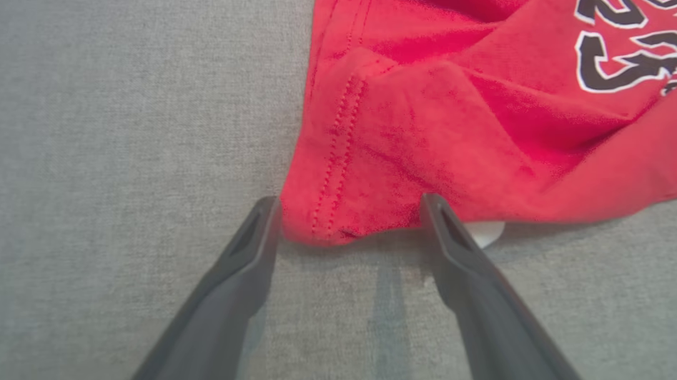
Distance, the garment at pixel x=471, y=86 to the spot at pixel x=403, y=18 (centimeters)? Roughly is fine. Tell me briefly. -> Just about 9 cm.
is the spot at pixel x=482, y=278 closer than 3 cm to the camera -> nope
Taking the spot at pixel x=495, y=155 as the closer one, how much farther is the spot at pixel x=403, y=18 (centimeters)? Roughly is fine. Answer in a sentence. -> It's 7 cm deeper.
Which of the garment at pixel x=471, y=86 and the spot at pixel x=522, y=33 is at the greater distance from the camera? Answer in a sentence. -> I'd go with the spot at pixel x=522, y=33.
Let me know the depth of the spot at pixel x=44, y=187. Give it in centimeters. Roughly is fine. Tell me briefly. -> Maybe 13 cm.
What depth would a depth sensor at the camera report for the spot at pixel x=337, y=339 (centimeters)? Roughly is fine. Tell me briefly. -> Maybe 12 cm.
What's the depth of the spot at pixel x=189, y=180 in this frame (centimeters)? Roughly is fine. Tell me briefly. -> About 13 cm.
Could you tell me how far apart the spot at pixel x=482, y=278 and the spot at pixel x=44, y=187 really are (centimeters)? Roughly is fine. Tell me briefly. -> 14 cm or so.
